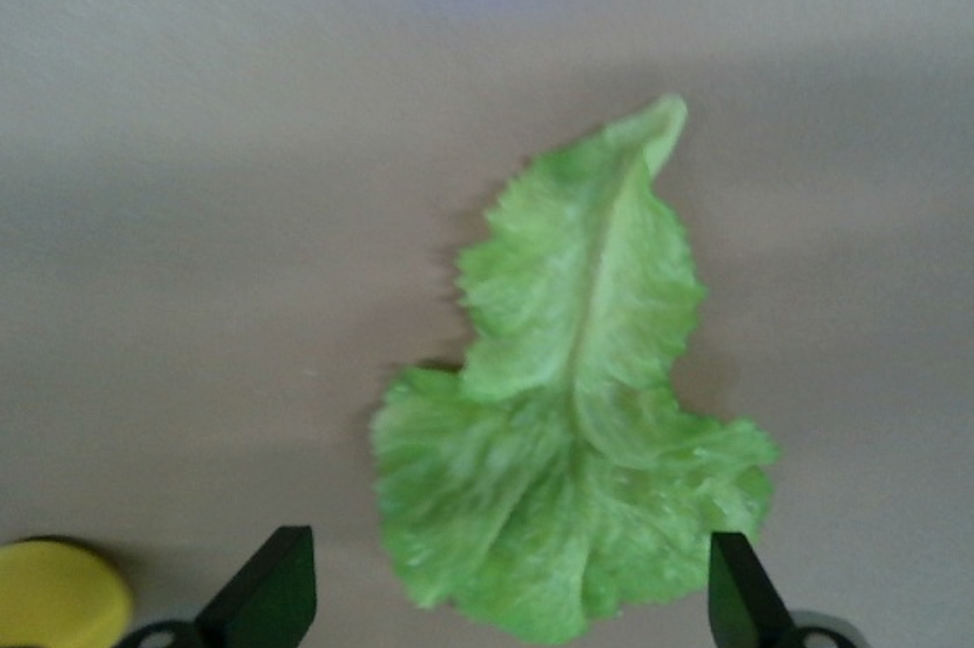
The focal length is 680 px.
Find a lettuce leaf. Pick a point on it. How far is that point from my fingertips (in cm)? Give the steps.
Where the fingertips would meet: at (517, 546), depth ~ 16.4 cm
Lettuce leaf: at (574, 411), depth ~ 18.5 cm
Forward = object depth - fingertip depth = 18.5 - 16.4 = 2.1 cm
Right of the fingertips ~ 1.4 cm
Down from the fingertips ~ -2.9 cm
Straight-line distance = sqrt(forward**2 + right**2 + down**2) = sqrt(2.1**2 + 1.4**2 + (-2.9)**2) = 3.8 cm
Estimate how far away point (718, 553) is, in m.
0.137
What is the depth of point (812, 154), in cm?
17.9
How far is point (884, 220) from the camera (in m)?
0.188
